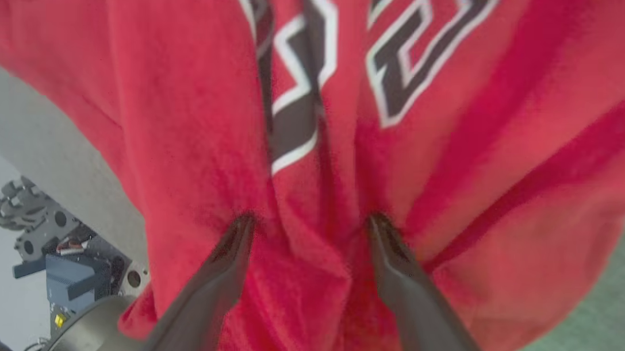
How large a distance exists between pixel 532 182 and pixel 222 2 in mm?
94

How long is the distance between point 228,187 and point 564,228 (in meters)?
0.095

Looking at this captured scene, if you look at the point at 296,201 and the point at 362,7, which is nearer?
the point at 362,7

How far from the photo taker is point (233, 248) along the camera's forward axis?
0.084 m

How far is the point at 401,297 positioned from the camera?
73mm

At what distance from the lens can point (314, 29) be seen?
71 mm

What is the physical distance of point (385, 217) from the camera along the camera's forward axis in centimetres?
9.1

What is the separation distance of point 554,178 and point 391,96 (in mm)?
46

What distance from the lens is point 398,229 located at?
0.092 m

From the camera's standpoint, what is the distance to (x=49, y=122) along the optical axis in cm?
13.9

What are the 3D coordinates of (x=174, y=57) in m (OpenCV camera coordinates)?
(-0.040, -0.034, 0.080)

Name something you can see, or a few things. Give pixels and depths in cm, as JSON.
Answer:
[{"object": "red cloth", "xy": [165, 110], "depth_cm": 8.5}]

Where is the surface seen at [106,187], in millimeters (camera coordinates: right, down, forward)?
(-109, 6, 144)

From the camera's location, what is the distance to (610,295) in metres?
0.082

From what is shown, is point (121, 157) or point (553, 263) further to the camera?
point (121, 157)

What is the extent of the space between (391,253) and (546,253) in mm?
41

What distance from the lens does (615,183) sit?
0.064m

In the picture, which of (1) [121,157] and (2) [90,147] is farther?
(2) [90,147]
